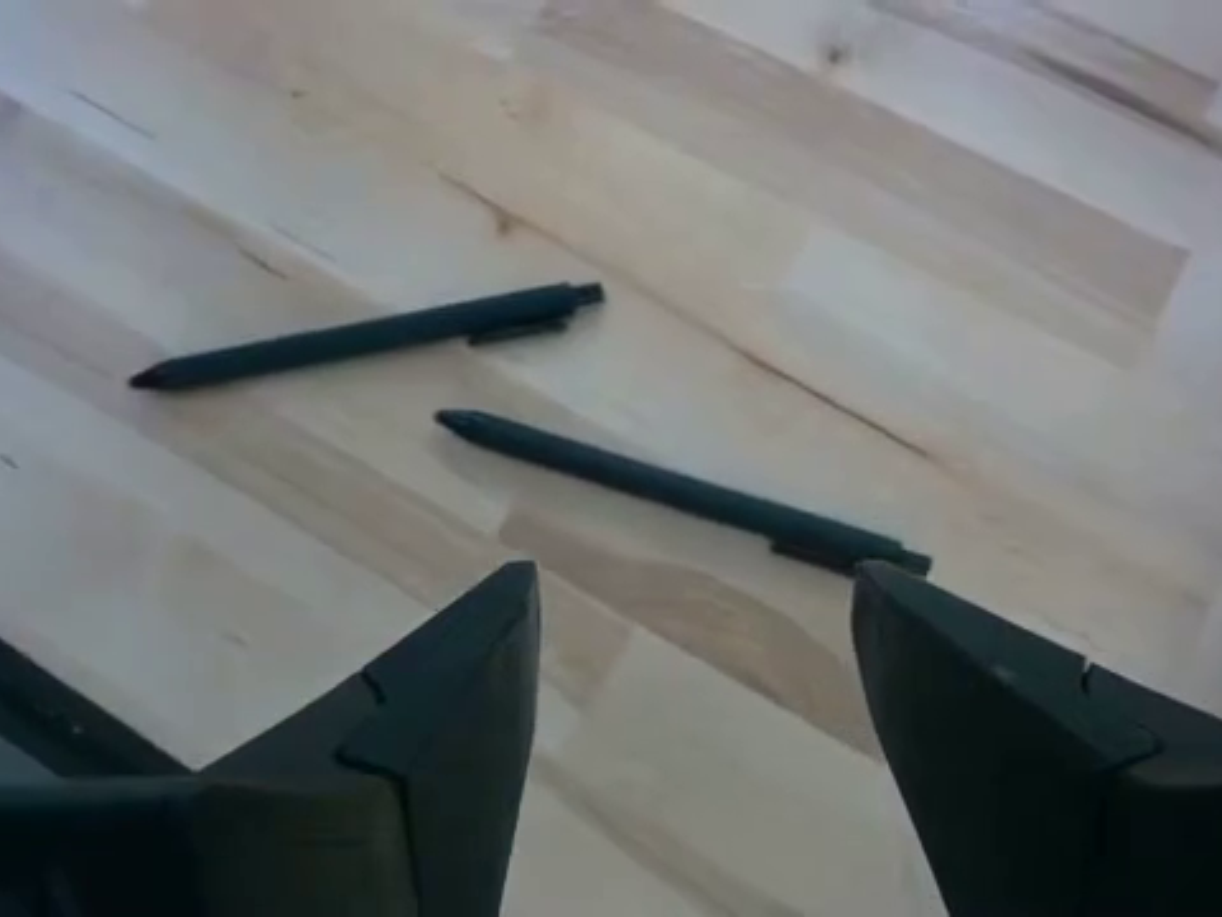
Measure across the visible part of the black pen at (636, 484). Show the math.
Physical span ≈ 14.3 cm
Edges: (442, 424), (923, 573)
Apparent span = √((923 − 442)² + (573 − 424)²) = 504 px
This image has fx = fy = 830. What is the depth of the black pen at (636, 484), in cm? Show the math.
Distance = focal length × physical span ÷ apparent span = 830 × 14.3 ÷ 504 = 23.5 cm
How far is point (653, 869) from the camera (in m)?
0.220
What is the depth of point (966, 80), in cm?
25.9
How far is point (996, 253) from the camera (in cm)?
24.9
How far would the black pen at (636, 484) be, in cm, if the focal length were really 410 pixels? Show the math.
Distance = focal length × physical span ÷ apparent span = 410 × 14.3 ÷ 504 = 11.6 cm
